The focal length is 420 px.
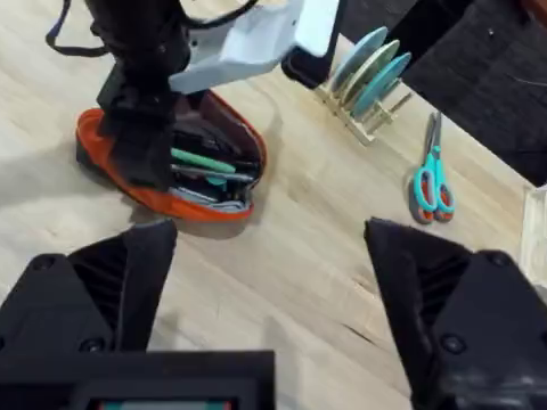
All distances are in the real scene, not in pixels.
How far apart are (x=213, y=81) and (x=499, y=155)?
6.847ft

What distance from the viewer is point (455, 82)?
2.09m

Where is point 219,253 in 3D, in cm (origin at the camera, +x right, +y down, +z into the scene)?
(-6.7, 6.0, 51.5)

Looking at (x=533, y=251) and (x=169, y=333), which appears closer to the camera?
(x=169, y=333)

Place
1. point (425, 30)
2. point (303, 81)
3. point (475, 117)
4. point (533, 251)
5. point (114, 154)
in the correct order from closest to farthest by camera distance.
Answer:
point (303, 81), point (114, 154), point (533, 251), point (425, 30), point (475, 117)

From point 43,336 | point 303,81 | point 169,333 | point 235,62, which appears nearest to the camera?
point 43,336

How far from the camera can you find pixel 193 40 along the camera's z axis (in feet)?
1.10

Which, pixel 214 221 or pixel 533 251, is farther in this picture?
pixel 533 251

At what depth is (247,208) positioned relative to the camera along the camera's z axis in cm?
49.1

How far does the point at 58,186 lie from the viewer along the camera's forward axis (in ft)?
1.55

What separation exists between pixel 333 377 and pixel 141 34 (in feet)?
1.43

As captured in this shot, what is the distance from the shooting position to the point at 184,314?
479 mm

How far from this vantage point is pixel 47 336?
0.11 meters

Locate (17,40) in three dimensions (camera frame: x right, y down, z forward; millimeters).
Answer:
(-317, -204, 508)

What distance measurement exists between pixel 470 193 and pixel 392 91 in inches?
8.31

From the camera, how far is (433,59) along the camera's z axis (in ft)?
6.86

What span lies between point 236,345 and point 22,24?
0.48 meters

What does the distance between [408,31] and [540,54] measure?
1.42 metres

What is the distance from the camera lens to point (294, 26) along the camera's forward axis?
0.26 metres

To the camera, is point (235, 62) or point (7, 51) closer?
point (235, 62)

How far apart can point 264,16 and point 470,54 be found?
2273 mm

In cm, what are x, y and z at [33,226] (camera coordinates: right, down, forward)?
(-26.2, 2.3, 45.2)

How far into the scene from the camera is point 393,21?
2.08 m
